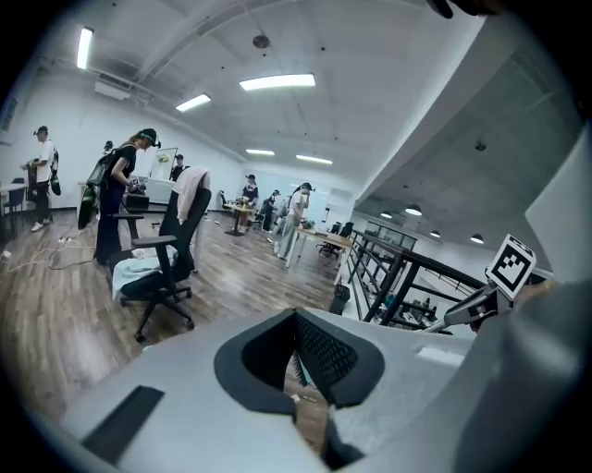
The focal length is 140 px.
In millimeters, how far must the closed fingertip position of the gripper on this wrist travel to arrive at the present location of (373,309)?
1249

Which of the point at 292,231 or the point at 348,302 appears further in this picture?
the point at 292,231

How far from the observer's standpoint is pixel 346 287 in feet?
5.604

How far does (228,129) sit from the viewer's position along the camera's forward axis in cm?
443.3

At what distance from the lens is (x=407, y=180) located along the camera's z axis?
12.351 feet

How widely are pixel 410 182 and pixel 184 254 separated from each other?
19.352 ft

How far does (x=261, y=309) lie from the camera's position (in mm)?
1323

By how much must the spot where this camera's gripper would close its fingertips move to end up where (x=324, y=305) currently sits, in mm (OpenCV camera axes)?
(372, 835, 1576)

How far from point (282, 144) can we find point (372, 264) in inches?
300.26

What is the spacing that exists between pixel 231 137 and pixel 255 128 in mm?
1175

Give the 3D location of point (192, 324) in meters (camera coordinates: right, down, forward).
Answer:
(-0.784, 0.677, 0.827)

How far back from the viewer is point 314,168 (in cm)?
535.3

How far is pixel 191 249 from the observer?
1.993 metres

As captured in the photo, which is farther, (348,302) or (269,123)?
(269,123)

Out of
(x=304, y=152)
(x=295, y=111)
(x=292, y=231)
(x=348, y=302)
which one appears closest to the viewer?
(x=348, y=302)

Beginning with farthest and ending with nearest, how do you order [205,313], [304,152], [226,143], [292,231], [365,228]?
[365,228]
[304,152]
[226,143]
[292,231]
[205,313]

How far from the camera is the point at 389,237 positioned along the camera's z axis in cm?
704.1

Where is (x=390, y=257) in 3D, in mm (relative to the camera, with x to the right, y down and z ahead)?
(5373, 1135, 6898)

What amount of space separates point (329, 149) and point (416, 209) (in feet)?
11.938

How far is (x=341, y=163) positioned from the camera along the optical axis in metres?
4.993

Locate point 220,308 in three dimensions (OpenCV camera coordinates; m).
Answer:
(-0.701, 0.673, 1.146)

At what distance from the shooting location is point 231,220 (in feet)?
16.667

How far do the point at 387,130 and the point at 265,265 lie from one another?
430.0 cm

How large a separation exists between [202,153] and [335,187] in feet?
17.336

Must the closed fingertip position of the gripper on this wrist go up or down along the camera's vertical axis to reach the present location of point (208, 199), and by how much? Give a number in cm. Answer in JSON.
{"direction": "up", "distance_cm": 31.4}

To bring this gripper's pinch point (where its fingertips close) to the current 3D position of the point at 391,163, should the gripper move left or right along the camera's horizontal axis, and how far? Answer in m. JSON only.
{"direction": "right", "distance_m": 1.467}
